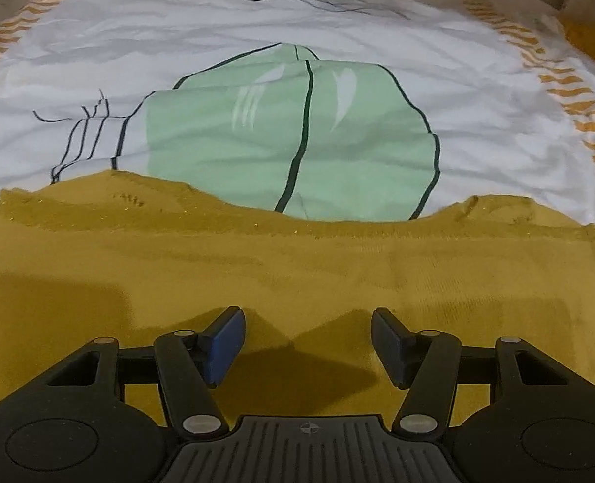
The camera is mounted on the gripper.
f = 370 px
(1) Where in the image can you see the mustard knit garment?
Solution: (294, 268)
